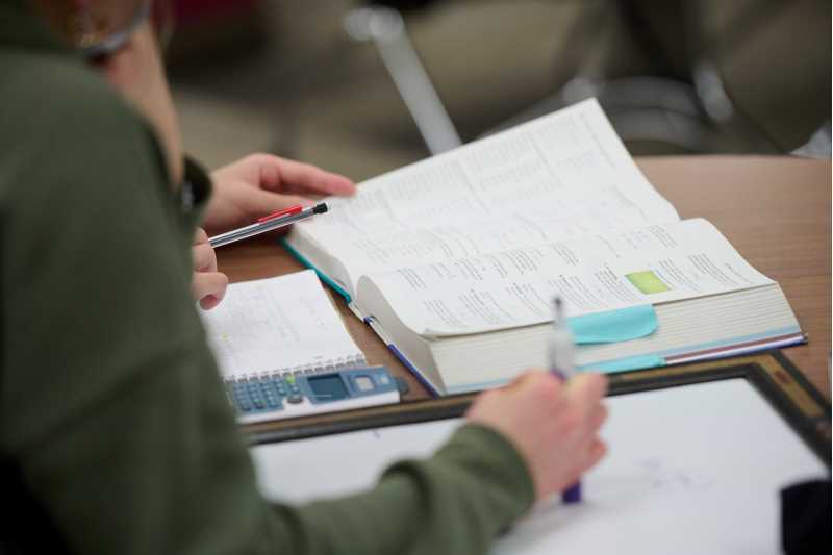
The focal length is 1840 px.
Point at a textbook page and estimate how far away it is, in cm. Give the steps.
Location: (560, 275)
Edges: (360, 306), (763, 275)
Apparent span = √((763 - 360)² + (306 - 275)²) = 404 px
Real span ≈ 28.2 cm
Distance = focal length × real span / apparent span = 1840 × 28.2 / 404 = 128.4 cm
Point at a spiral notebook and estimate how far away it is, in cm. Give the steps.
Location: (279, 330)
Edges: (204, 324), (352, 338)
Apparent span = √((352 - 204)² + (338 - 324)²) = 149 px
Real span ≈ 10.3 cm
Distance = focal length × real span / apparent span = 1840 × 10.3 / 149 = 127.2 cm
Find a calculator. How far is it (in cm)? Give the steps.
Location: (311, 394)
Edges: (230, 400), (405, 385)
Apparent span = √((405 - 230)² + (400 - 385)²) = 176 px
Real span ≈ 11.3 cm
Distance = focal length × real span / apparent span = 1840 × 11.3 / 176 = 118.1 cm
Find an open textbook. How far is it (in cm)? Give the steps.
Location: (539, 246)
Edges: (289, 237), (781, 292)
Apparent span = √((781 - 289)² + (292 - 237)²) = 495 px
Real span ≈ 35.5 cm
Distance = focal length × real span / apparent span = 1840 × 35.5 / 495 = 132.0 cm
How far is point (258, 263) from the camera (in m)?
1.418
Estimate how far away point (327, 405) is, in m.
1.172
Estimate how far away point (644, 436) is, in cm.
113.1
